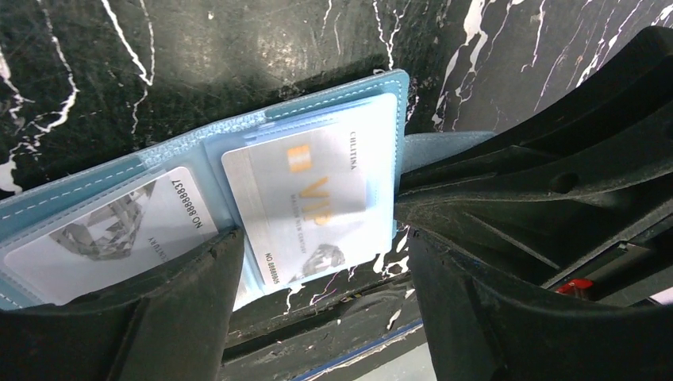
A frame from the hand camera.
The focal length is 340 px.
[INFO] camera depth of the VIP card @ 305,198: 14.3cm
